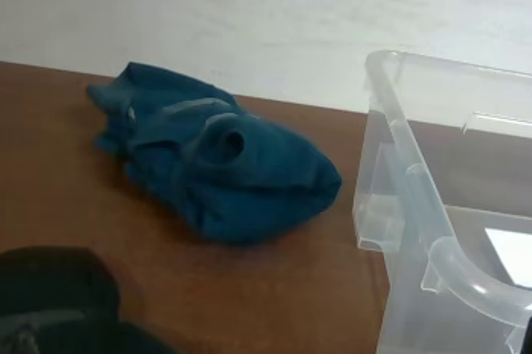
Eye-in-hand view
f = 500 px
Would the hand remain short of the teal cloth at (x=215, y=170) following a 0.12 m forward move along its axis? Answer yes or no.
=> yes
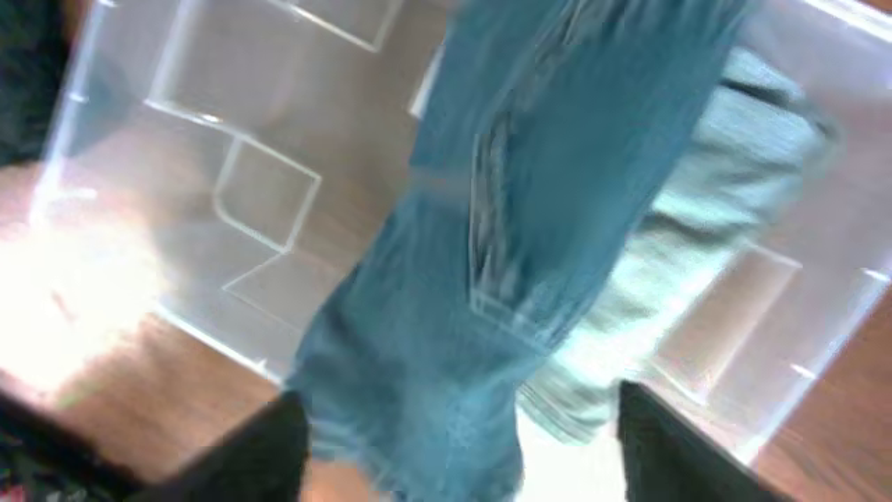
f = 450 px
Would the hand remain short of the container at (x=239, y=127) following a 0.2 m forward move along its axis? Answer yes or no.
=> yes
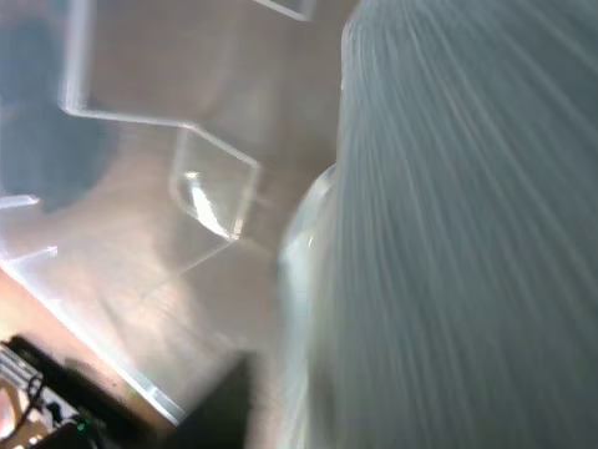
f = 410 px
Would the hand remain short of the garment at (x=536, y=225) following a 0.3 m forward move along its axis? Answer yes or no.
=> no
